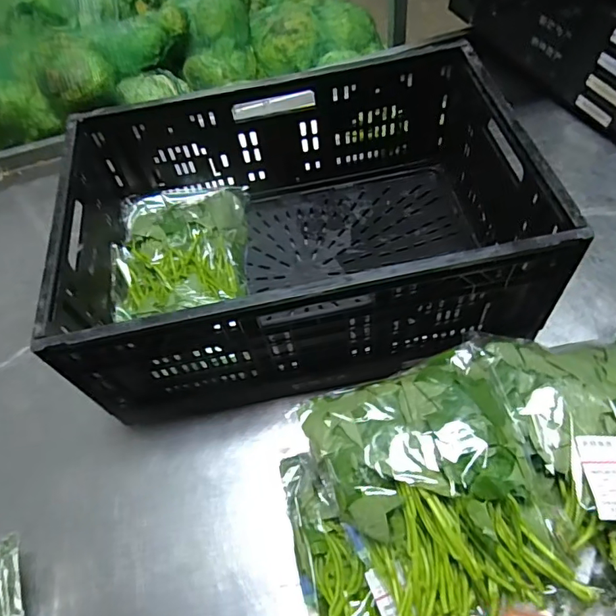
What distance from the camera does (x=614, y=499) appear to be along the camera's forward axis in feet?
1.50

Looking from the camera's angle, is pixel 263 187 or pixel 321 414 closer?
pixel 321 414

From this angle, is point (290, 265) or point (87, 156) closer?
point (87, 156)

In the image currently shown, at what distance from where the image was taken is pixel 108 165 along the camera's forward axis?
2.595ft

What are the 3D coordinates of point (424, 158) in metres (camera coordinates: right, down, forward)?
(0.210, -0.270, 0.886)

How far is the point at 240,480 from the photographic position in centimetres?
64.1

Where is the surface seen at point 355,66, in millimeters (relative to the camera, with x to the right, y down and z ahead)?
(69, -352, 718)

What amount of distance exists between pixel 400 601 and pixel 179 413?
37.9 centimetres

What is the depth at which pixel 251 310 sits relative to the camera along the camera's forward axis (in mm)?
535

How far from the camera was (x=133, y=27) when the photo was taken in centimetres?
129.6

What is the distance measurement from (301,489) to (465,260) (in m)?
0.32

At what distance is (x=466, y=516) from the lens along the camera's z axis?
1.592ft

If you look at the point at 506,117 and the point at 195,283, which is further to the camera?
the point at 195,283

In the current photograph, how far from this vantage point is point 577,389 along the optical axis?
0.53m

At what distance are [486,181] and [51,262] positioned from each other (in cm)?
59.5

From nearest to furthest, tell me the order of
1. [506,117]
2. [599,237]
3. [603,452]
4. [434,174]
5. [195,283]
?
[603,452], [506,117], [195,283], [599,237], [434,174]

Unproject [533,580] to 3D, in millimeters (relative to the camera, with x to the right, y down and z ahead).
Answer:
(210, 254, 453)

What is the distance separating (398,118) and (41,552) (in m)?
0.82

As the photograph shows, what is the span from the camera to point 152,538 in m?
0.62

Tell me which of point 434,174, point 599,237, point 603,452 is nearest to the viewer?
point 603,452

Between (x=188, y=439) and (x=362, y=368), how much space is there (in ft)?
0.87

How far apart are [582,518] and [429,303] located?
10.57 inches

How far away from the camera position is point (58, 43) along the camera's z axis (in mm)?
1177
